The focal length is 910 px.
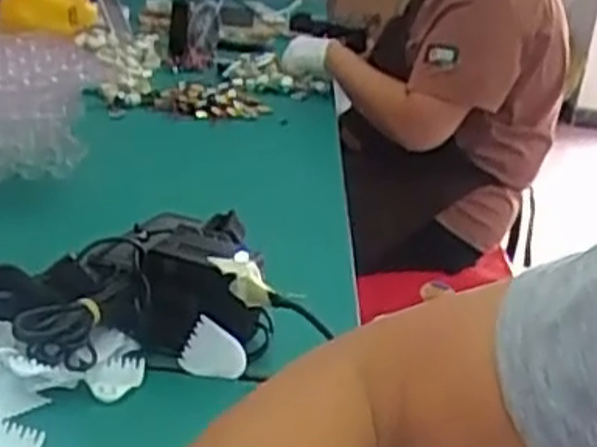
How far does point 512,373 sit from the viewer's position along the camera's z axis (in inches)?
11.93

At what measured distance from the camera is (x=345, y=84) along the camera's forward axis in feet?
5.26

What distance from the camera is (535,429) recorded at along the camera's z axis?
304mm

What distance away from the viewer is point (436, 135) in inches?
57.73

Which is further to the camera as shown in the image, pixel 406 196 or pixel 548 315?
pixel 406 196

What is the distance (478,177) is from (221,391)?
0.98m

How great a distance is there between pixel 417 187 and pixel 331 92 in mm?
262

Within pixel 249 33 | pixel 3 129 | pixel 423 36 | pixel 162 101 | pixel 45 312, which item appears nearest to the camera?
pixel 45 312

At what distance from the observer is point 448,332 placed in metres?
0.35

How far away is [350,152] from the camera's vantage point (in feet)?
4.91

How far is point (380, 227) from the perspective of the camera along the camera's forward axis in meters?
1.48

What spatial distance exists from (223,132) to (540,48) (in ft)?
1.82

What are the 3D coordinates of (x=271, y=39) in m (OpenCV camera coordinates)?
(-0.067, -0.455, 2.234)

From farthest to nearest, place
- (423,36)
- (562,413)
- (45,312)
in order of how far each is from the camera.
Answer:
1. (423,36)
2. (45,312)
3. (562,413)

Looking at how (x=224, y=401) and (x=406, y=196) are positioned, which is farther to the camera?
(x=406, y=196)

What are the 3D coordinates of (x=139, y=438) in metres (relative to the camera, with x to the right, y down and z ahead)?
(-0.104, 0.141, 0.590)

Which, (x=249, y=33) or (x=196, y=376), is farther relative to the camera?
(x=249, y=33)

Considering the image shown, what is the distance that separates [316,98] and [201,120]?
0.32 meters

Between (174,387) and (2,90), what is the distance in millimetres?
412

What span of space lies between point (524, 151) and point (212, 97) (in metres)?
0.53

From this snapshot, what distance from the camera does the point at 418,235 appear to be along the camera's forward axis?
1529 mm

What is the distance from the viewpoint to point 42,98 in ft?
2.89

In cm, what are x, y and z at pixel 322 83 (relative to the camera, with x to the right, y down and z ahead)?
(4.3, -25.2, 162.6)
